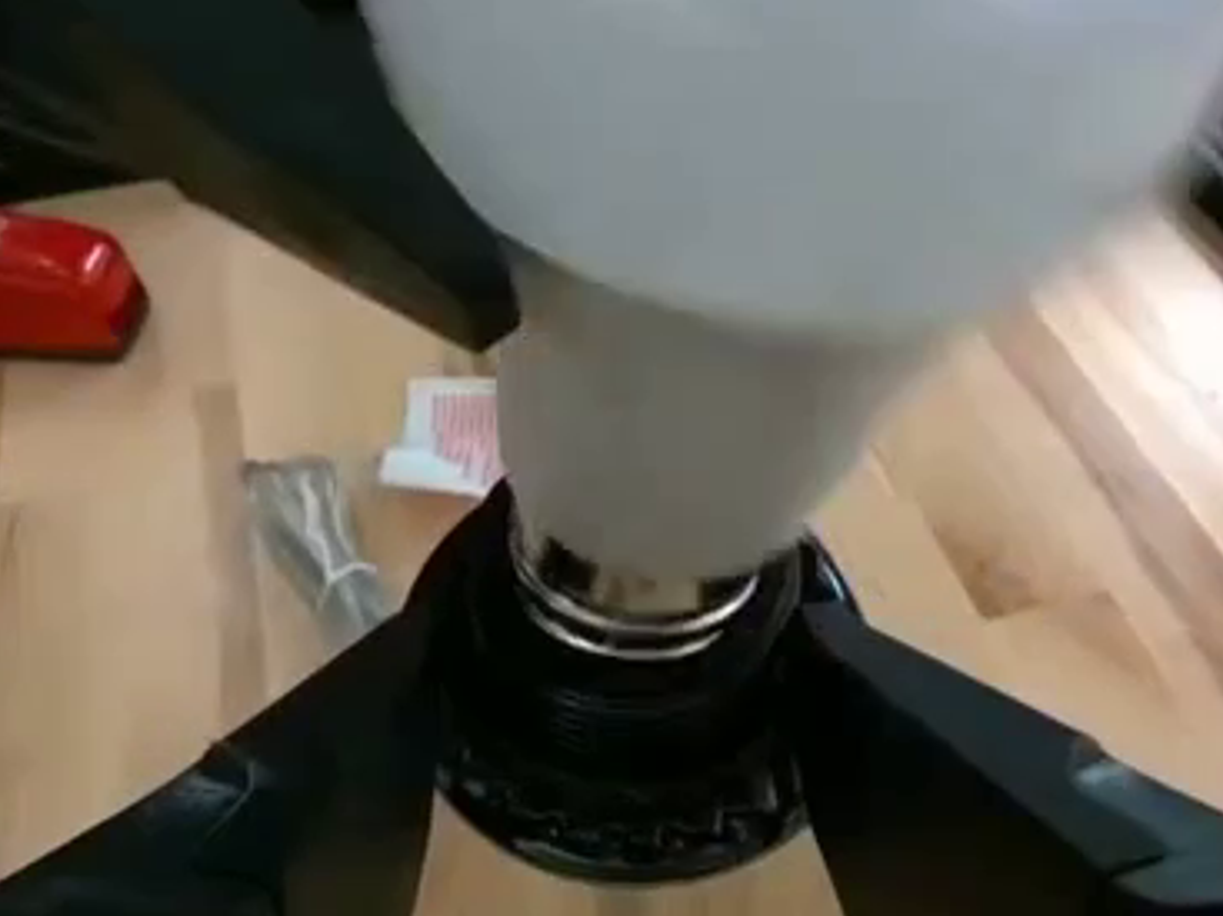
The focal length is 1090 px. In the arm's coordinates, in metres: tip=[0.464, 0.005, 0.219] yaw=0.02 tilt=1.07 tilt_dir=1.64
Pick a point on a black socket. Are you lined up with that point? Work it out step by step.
Black socket: pixel (624, 731)
Spot straight below the gripper: (651, 654)
Gap right in the picture ≈ -0.003 m
Gap up in the picture ≈ -0.008 m
Picture right, in the arm's axes = (cos(yaw), sin(yaw)) = (cos(0.02), sin(0.02)) = (1.000, 0.020)
Picture up, in the arm's axes = (-sin(yaw), cos(yaw)) = (-0.020, 1.000)
Move = gap right × picture right + gap up × picture up = -0.003 × (1.000, 0.020) + (-0.008) × (-0.020, 1.000) = (-0.003, -0.008) m
Target = tip + move = (0.464, 0.005) + (-0.003, -0.008) = (0.461, -0.003) m
Distance to move = √((-0.003)² + (-0.008)²) = 0.009 m
Lined up (within 0.02 m)? 0.009 < 0.02, so yes
